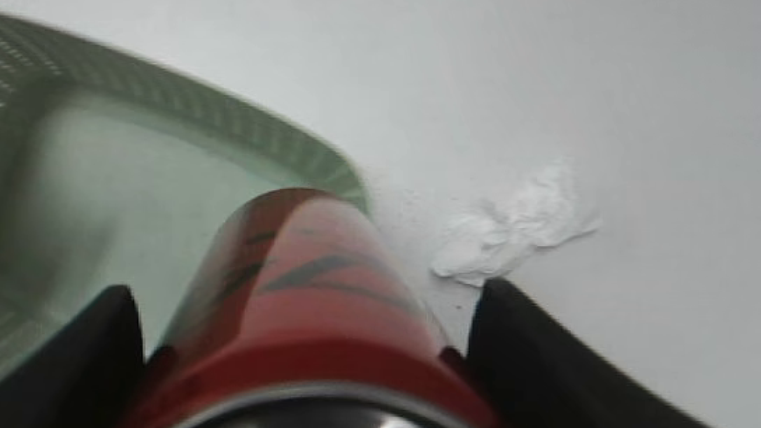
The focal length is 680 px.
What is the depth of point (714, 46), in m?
0.417
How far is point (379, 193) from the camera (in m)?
0.401
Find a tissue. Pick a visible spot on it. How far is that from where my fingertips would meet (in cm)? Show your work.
Where the fingertips would meet: at (309, 341), depth: about 12.1 cm
Tissue: at (551, 209), depth: about 38.3 cm
Ahead = object depth - fingertip depth = 38.3 - 12.1 = 26.2 cm
Right of the fingertips: about 13.2 cm
Down from the fingertips: about -1.9 cm
Total distance = sqrt(ahead^2 + right^2 + down^2) = sqrt(26.2^2 + 13.2^2 + (-1.9)^2) = 29.4 cm
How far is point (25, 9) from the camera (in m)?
0.403
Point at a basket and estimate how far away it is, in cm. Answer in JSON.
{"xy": [100, 165], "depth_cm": 39.6}
